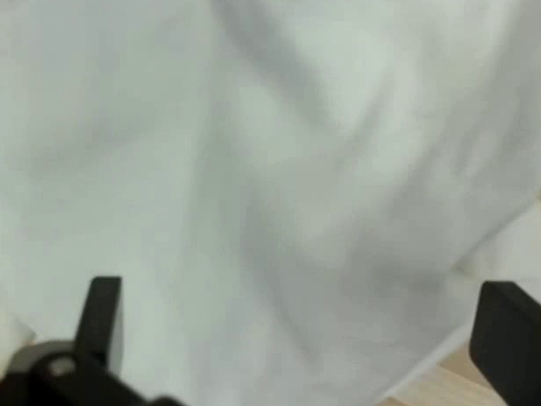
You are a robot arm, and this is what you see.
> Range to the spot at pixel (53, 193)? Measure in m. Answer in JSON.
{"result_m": 0.294}
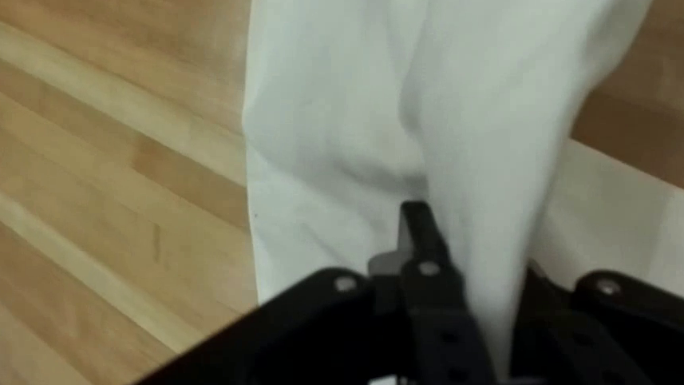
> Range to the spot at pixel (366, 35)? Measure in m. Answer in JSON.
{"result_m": 0.204}
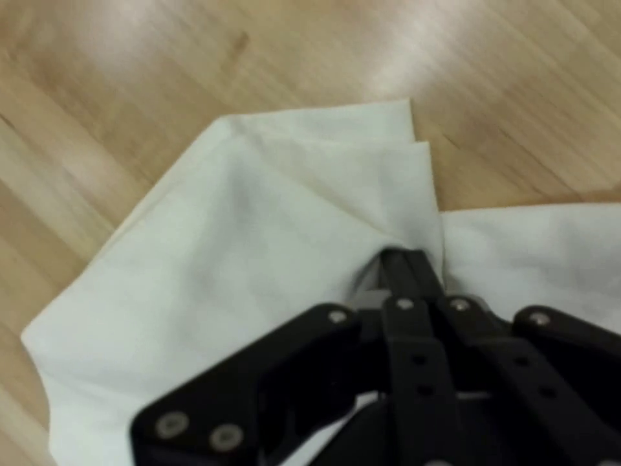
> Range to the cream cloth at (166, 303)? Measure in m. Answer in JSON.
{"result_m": 0.202}
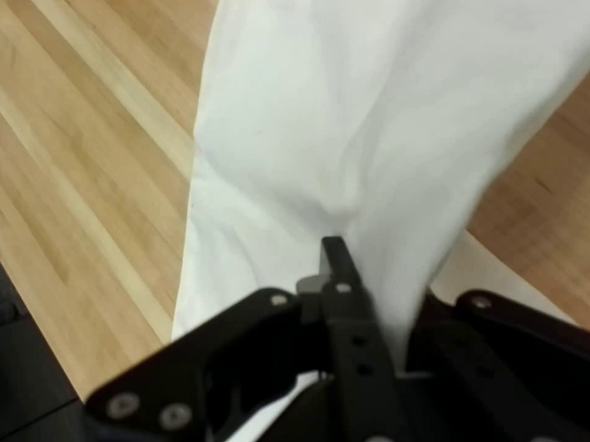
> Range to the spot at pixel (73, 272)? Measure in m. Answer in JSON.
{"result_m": 0.426}
